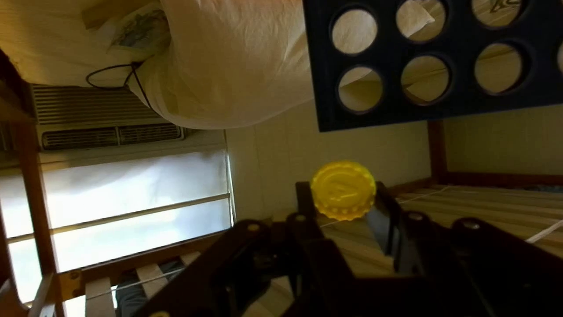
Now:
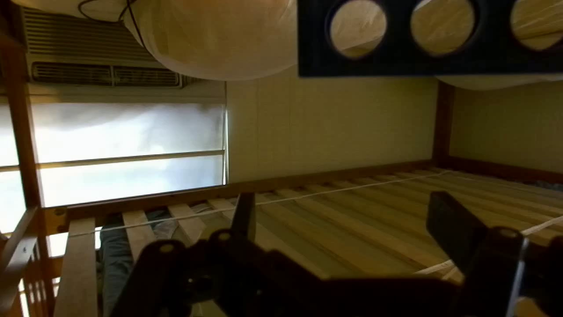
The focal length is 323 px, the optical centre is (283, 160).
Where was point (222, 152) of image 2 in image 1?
[228, 195]
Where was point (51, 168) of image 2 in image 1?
[64, 232]
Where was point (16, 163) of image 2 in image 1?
[30, 231]
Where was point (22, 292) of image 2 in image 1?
out of view
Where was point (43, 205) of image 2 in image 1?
[58, 270]
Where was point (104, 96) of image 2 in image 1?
[111, 156]
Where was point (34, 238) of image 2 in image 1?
[52, 306]
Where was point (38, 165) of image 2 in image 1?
[51, 231]
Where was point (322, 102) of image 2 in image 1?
[318, 135]
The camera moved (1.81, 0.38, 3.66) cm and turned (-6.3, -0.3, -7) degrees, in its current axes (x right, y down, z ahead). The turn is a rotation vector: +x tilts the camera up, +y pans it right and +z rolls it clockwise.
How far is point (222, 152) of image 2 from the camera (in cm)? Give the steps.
Match in image 1: (228, 195)
Lens distortion: small
With the camera's turn undone = (228, 195) rotated by (6.3, 0.3, 7) degrees = (228, 153)
Disparity in x = 228 - 222 = 6 px, too small to triangulate
Depth by eye: about 128.8 cm
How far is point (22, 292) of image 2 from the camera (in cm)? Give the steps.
Match in image 1: out of view, so can't triangulate
Depth by eye: about 84.0 cm
